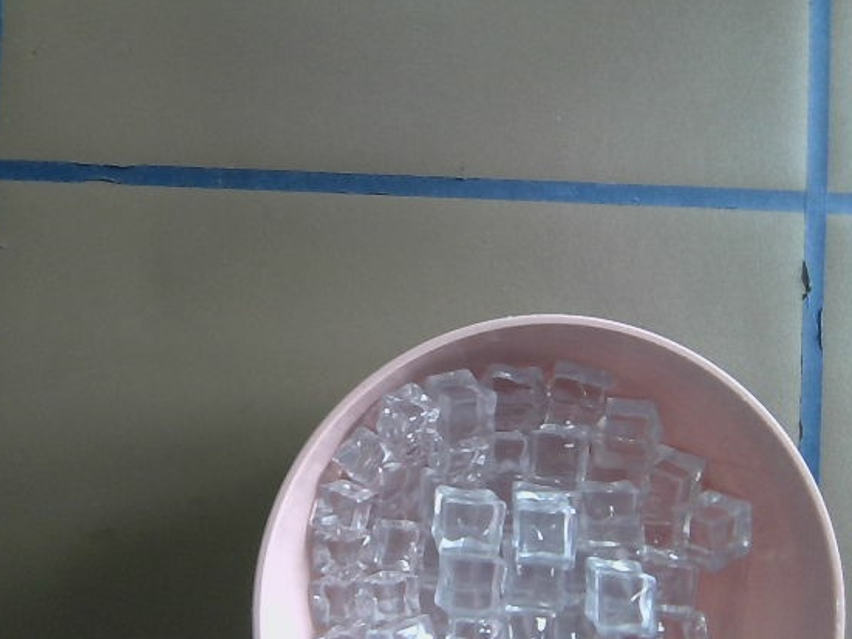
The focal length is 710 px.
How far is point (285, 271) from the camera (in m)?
0.347
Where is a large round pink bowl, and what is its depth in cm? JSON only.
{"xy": [775, 605], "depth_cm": 27.0}
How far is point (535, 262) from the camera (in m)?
0.347
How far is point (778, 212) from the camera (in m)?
0.348
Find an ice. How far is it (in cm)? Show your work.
Location: (719, 519)
Edge pixels: (718, 492), (718, 568)
Size in pixels = 568 - 492 = 76 px
Real size ≈ 3.0 cm
Distance from the camera = focal length × real size / size in pixels = 710 × 3.0 / 76 = 28.0 cm
